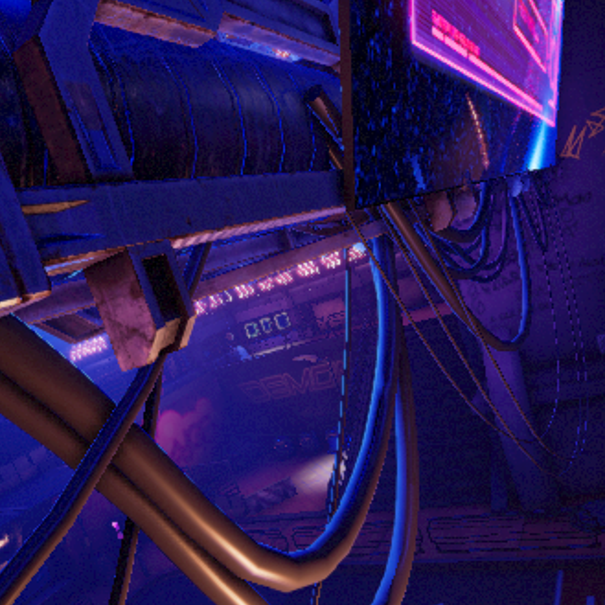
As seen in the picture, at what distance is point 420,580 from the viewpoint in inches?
726

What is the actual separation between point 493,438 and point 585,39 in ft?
42.1

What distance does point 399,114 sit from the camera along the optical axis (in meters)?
3.75

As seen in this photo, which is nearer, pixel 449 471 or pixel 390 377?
pixel 390 377

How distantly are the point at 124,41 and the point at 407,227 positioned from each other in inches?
104

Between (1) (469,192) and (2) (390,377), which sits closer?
(2) (390,377)

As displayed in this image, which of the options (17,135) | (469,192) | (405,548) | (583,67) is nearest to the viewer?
(17,135)

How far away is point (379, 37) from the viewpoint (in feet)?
11.0

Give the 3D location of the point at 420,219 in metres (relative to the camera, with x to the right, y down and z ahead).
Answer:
(0.95, -0.66, 4.93)

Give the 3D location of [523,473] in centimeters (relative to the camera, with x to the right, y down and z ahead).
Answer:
(722, 570, 1950)

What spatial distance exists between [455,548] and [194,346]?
22269 mm

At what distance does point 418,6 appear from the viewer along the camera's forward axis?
3981 mm

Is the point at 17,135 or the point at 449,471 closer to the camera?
the point at 17,135

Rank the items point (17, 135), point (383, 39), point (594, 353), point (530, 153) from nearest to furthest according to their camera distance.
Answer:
point (17, 135)
point (383, 39)
point (530, 153)
point (594, 353)

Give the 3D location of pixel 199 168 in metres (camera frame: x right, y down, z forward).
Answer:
(-0.56, -0.70, 3.16)

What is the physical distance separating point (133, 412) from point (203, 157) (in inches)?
57.9

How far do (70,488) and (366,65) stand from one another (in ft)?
8.24

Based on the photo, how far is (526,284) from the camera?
9158 mm

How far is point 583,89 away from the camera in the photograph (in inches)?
718

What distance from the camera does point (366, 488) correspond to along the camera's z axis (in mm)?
4147

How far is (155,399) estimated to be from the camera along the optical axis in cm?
317

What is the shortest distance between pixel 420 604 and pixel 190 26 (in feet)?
60.4

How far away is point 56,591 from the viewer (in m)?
24.3
